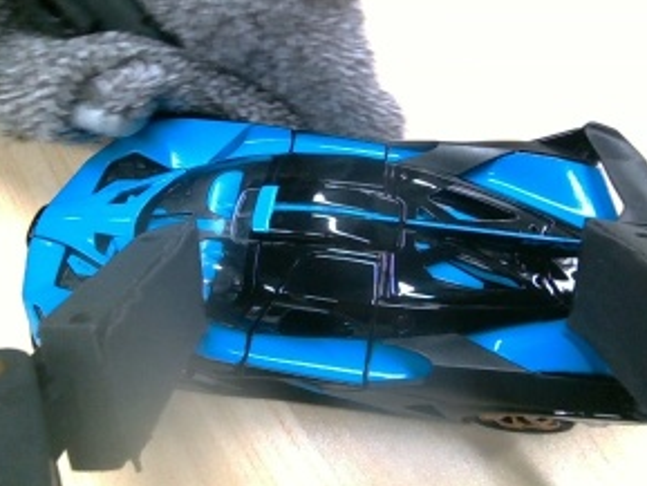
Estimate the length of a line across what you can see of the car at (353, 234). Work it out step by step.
True size ≈ 6.0 cm
Edges: (352, 404), (355, 140)
Size in the image = √((355 - 352)² + (404 - 140)²) = 264 px
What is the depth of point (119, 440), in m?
0.06
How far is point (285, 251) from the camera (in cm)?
9.2
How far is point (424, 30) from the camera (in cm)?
18.7
